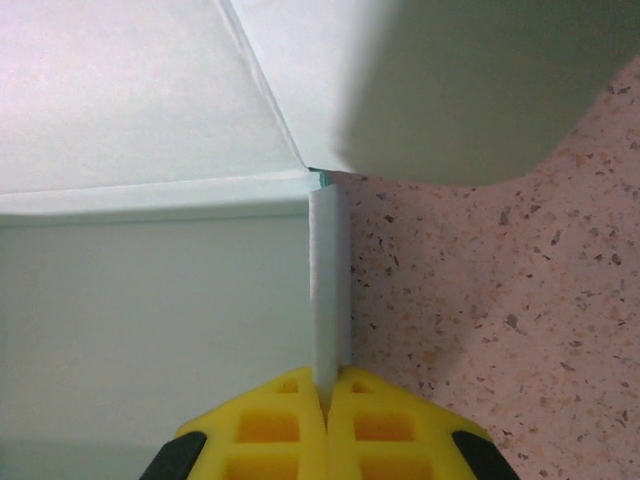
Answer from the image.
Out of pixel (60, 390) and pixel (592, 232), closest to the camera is pixel (592, 232).
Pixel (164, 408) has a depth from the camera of 13.2 cm.
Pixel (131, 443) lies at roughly 13.4 cm from the camera.
